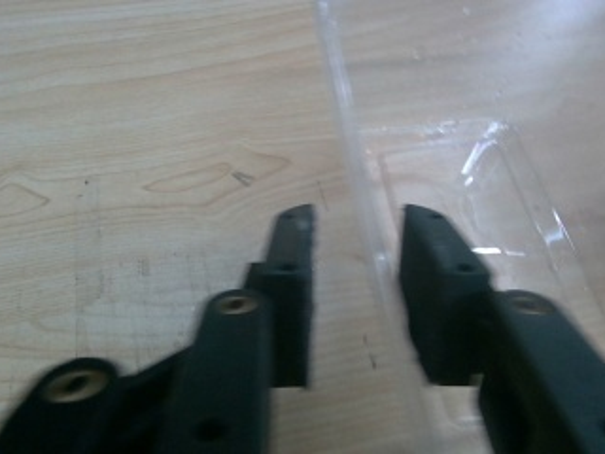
Give the depth of point <67, 328> relative to the camera. In millimetres, please. A rough figure will do. Write numbers in words. one hundred forty-eight millimetres
What distance separates point <390, 127> from the camera (millimetres)? A rough figure will do. Write numbers in words. one hundred ninety millimetres
Looking at this photo, what's the depth of point <343, 383> (millimetres)? A rough figure will do. Write numbers in words. one hundred forty millimetres
